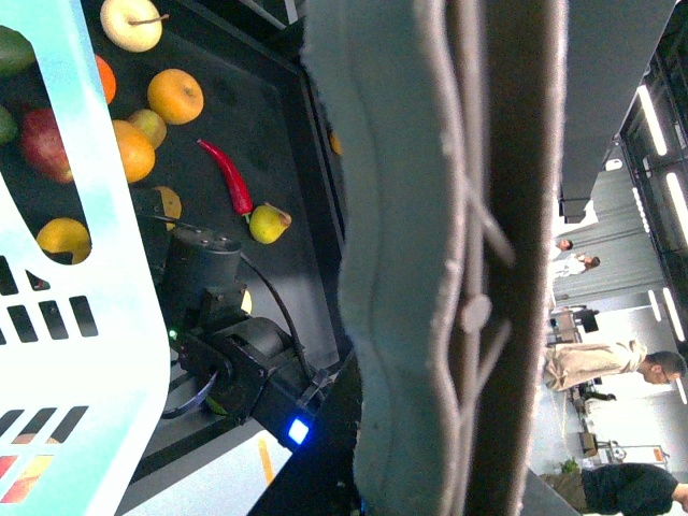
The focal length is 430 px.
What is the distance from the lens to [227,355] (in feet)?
1.09

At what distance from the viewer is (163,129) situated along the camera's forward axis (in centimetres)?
62.9

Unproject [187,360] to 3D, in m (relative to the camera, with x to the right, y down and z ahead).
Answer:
(-0.124, 0.079, 0.341)

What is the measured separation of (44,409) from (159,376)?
0.06 meters

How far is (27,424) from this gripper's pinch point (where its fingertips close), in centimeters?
20.7

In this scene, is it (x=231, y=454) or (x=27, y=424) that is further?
(x=27, y=424)

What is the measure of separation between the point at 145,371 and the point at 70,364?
4.3cm

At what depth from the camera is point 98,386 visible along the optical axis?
8.50 inches

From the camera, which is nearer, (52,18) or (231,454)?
(231,454)

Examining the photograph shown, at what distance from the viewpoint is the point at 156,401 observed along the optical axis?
214mm

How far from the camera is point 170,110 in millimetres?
642

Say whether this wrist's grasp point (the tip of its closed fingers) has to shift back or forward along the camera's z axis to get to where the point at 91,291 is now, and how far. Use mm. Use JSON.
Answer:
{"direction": "forward", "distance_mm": 121}

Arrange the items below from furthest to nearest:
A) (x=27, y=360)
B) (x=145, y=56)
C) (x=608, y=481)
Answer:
(x=145, y=56) → (x=27, y=360) → (x=608, y=481)

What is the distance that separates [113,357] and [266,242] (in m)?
0.58

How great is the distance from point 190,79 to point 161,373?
22.69 inches

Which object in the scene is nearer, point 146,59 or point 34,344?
point 34,344

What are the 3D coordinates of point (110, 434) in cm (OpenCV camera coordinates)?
(-10.7, 7.9, 19.5)

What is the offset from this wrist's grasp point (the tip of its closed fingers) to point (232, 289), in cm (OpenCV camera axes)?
(-10.1, 0.2, 25.7)

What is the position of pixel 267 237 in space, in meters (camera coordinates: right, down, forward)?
(-0.139, -0.046, 0.788)

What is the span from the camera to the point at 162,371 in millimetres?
225

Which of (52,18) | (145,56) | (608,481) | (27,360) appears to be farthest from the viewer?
(145,56)

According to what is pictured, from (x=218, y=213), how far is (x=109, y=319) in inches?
20.70

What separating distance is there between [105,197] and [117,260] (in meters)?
0.03

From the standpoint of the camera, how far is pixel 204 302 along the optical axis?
338 millimetres

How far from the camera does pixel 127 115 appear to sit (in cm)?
61.3

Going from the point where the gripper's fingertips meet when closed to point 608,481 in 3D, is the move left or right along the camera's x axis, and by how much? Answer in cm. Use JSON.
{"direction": "right", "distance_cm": 3.0}

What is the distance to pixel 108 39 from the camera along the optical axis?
2.018 ft
